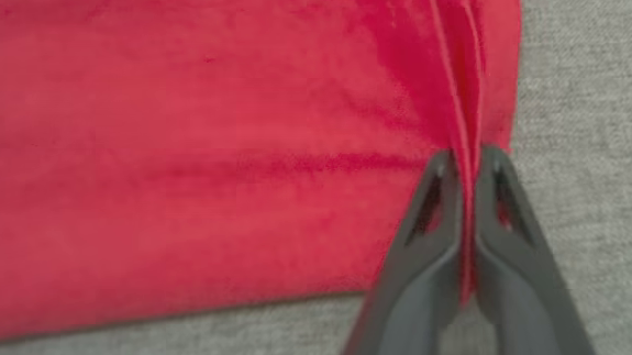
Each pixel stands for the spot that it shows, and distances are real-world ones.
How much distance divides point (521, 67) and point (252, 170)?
2.45 inches

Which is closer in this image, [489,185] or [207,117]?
[489,185]

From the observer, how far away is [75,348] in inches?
4.34

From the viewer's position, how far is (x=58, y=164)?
0.399 ft

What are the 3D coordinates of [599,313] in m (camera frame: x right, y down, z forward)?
(0.048, 0.024, 0.087)

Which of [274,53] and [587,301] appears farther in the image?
[274,53]

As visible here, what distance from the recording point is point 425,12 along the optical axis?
0.375 ft

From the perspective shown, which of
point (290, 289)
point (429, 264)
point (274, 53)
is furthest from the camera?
point (274, 53)

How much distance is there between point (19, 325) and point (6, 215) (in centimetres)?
2.2

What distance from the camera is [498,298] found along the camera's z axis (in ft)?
0.229

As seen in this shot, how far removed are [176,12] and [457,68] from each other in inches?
2.78

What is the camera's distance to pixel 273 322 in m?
0.102

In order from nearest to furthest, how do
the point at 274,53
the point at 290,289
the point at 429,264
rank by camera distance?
the point at 429,264 → the point at 290,289 → the point at 274,53

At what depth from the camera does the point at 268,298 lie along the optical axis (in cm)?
10.5

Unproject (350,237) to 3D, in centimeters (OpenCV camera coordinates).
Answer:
(0.7, 1.1, 10.3)

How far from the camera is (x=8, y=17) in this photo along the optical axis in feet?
0.480

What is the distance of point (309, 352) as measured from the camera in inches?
3.84

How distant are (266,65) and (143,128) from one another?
0.092 ft

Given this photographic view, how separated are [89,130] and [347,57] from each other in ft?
0.180

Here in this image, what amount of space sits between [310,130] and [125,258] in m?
0.041

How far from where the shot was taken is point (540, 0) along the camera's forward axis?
12.2 cm

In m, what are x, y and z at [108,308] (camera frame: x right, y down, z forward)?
(-0.036, 0.023, 0.110)
